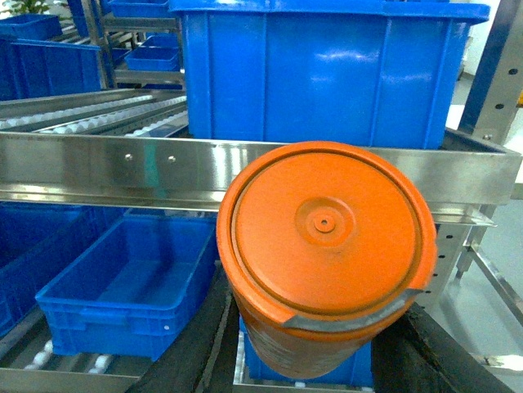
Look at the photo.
Between the blue container at (360, 73) and the orange cap at (328, 232), the more distant from the lens is the blue container.
The real width of the orange cap at (328, 232) is roughly 0.043 m.
